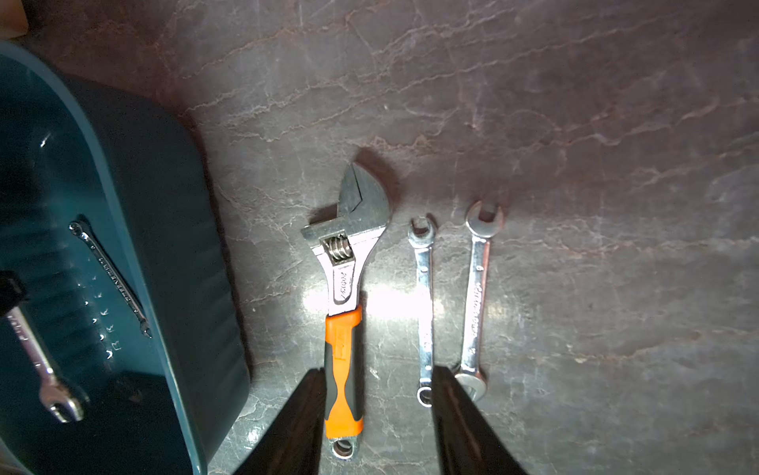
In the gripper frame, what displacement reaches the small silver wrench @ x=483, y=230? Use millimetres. right by 58 mm; up by 24 mm; forward by 70 mm
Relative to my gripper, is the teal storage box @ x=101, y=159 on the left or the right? left
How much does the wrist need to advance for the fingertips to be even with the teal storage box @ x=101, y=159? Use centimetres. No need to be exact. 5 cm
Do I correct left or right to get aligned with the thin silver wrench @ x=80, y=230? left
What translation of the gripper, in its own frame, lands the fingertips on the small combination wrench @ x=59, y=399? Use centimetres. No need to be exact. left by 24 cm; down by 11 cm; forward by 6 cm
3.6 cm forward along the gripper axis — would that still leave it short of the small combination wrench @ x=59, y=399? yes
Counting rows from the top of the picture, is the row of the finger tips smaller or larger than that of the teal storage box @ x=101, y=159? larger
